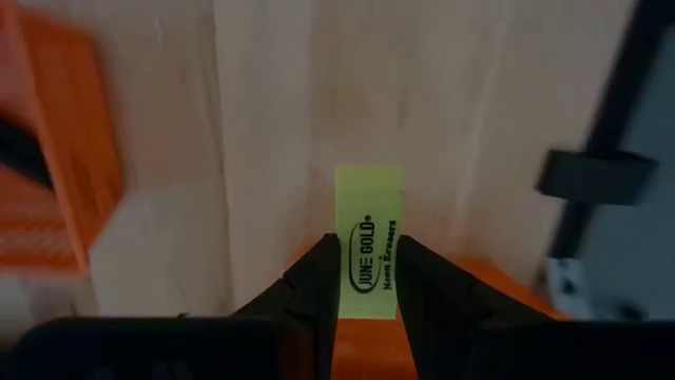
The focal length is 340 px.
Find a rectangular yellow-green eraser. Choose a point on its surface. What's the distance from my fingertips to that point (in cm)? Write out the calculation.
Where the fingertips would meet: pixel (371, 252), depth ~ 11.0 cm
Rectangular yellow-green eraser: pixel (369, 185), depth ~ 10.1 cm
Ahead = object depth - fingertip depth = 10.1 - 11.0 = -0.9 cm
Right of the fingertips ~ -0.1 cm
Down from the fingertips ~ -2.1 cm
Straight-line distance = sqrt(ahead**2 + right**2 + down**2) = sqrt((-0.9)**2 + (-0.1)**2 + (-2.1)**2) = 2.3 cm
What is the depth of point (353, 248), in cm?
10.3
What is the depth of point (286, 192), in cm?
19.8
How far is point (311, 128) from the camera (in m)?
0.183
